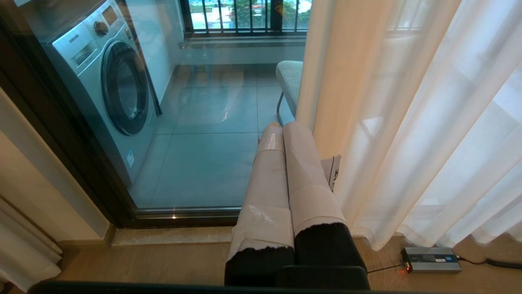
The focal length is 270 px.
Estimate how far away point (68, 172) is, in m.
0.985
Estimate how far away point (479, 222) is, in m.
1.035
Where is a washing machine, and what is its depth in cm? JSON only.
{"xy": [110, 82], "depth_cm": 78.4}
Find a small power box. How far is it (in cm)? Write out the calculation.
Position in the image: (432, 259)
Opposite edges: (430, 247), (431, 271)
Size in the image = sqrt((431 - 430)^2 + (271 - 247)^2) = 24 px
True size ≈ 10.5 cm
Depth = focal length * true size / size in the image = 270 * 10.5 / 24 = 118.1 cm
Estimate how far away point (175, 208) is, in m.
1.301
